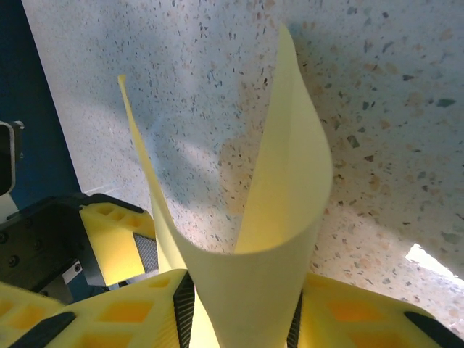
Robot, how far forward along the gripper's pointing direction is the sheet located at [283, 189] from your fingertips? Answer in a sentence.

The sheet located at [283, 189] is 43 millimeters ahead.

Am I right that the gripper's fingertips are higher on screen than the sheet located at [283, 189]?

No.

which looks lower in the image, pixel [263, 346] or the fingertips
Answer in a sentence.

In the image, pixel [263, 346] appears lower than the fingertips.

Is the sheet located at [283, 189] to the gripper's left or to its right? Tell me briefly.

Right, as far as I can tell.

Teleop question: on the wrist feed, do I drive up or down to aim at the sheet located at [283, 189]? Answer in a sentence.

Go up to aim at the sheet located at [283, 189].

